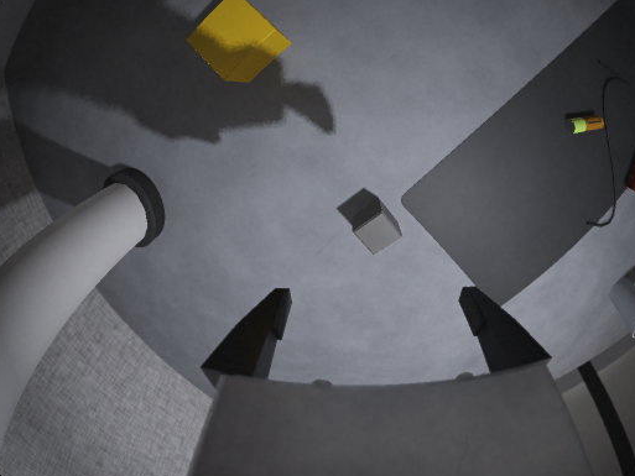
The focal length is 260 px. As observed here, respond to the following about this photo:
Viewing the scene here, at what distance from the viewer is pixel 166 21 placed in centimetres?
14.8

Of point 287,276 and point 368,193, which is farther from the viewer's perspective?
point 287,276

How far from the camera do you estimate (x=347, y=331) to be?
30.5 cm

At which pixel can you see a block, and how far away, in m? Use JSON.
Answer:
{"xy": [375, 226], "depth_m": 0.196}

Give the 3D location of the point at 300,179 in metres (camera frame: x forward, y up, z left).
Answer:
(0.215, 0.049, 0.015)

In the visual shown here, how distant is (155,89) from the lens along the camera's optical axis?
18.3 centimetres

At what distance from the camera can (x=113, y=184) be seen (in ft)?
0.69

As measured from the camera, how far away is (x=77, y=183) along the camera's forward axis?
0.801ft

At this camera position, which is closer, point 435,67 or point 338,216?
point 435,67

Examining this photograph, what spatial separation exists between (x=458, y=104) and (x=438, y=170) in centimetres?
5.8

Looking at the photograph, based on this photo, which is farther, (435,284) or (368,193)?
(435,284)

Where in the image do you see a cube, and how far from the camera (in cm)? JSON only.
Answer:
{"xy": [237, 40], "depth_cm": 12.3}

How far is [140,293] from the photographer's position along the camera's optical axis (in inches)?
12.87

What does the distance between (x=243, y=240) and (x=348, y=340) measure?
18.2 cm

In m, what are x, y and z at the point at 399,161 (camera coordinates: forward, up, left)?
(0.196, 0.062, -0.065)

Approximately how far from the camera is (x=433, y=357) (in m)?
0.32

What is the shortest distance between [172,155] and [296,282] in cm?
18.1

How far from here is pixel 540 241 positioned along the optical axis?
21.0 centimetres

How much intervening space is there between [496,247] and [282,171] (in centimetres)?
22.3

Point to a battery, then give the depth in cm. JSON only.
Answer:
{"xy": [584, 124], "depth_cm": 12.9}

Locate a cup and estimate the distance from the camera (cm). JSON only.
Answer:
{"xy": [623, 304], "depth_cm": 19.2}
